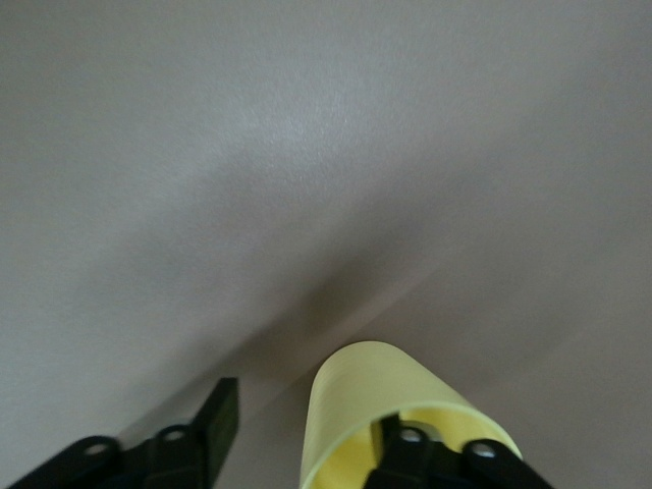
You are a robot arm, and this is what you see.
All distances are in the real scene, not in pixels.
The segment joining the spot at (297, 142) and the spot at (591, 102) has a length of 15 cm.
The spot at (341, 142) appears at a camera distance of 19 cm.
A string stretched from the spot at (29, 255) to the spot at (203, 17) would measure 14 cm.
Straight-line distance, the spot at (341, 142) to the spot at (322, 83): 3 cm.
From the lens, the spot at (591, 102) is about 20 cm away.
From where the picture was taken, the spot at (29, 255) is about 18 cm away.
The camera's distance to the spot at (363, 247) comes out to 20 cm.
